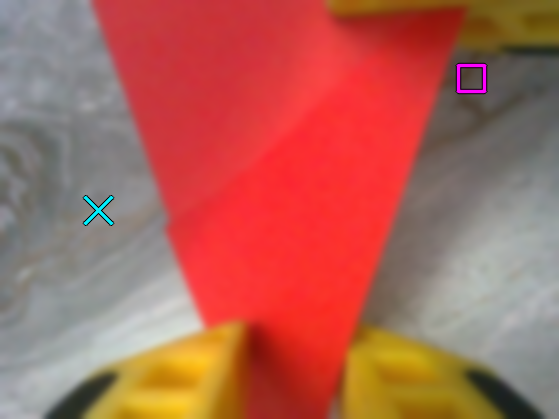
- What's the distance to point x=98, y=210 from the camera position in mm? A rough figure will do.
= 121
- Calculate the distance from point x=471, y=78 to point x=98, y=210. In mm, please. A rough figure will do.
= 128
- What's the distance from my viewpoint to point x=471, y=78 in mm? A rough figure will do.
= 98
